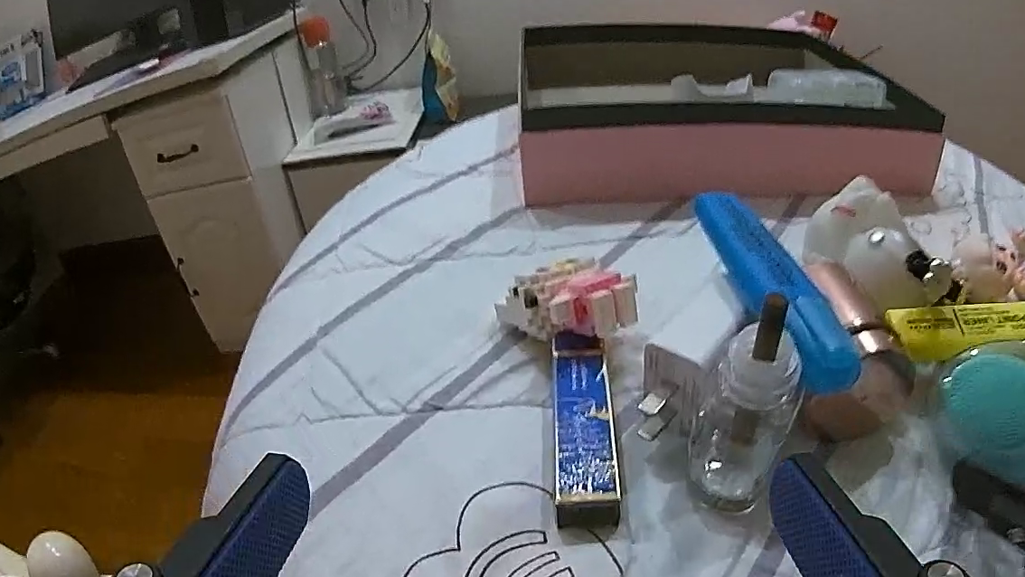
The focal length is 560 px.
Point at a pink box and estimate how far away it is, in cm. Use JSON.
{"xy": [605, 127], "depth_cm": 28.4}
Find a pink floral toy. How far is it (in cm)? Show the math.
Position in the image: (575, 295)
Opposite edges: (498, 302), (636, 296)
Size in pixels = √((636 − 498)² + (302 − 296)²) = 138 px
Physical size ≈ 5.3 cm
Distance from the camera = focal length × physical size ÷ size in pixels = 560 × 5.3 ÷ 138 = 21.5 cm
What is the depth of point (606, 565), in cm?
14.4
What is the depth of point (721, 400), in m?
0.149
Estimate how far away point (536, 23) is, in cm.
129.5
